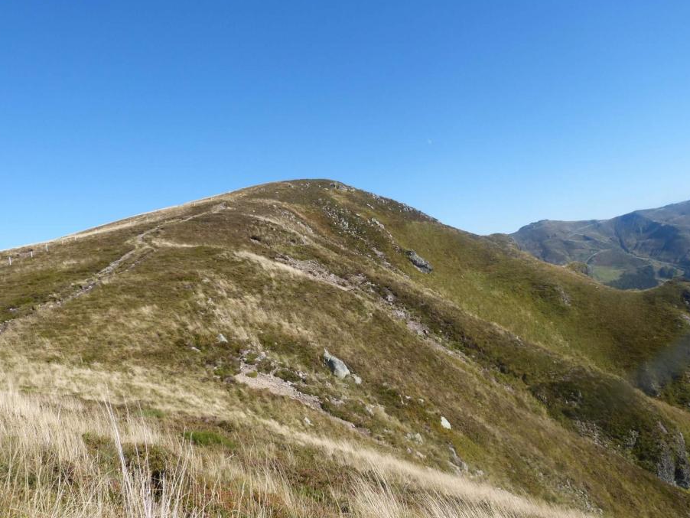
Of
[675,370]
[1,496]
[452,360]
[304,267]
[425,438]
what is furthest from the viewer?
[675,370]

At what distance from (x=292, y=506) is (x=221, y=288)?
100ft

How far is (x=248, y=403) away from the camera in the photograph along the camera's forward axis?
21402mm

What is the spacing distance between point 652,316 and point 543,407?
46.9 meters

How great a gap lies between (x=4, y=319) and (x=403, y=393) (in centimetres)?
3018

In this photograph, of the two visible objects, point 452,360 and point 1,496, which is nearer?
point 1,496

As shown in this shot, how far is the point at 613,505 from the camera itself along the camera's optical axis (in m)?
33.3

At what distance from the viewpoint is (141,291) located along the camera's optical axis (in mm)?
31497

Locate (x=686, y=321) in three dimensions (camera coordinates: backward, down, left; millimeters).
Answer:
(-71021, 12324, -66692)

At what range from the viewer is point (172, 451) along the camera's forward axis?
8755mm

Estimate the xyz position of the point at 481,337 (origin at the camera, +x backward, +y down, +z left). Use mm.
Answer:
(-52607, 11432, -19715)

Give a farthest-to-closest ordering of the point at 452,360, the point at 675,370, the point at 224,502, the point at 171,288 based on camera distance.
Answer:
the point at 675,370 → the point at 452,360 → the point at 171,288 → the point at 224,502

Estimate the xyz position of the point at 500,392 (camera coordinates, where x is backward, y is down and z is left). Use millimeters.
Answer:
(-43791, 16015, -18677)

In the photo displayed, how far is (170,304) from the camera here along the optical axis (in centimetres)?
3019

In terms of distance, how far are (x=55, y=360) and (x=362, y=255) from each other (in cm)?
5315

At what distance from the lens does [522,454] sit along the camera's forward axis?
106ft

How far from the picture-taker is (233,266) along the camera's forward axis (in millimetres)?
41604

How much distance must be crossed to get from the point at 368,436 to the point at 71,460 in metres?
18.9

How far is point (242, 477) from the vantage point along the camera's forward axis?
27.9 feet

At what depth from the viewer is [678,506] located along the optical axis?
1467 inches

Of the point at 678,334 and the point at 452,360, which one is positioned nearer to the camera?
the point at 452,360

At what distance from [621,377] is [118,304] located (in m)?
75.1

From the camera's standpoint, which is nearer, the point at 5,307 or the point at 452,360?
the point at 5,307
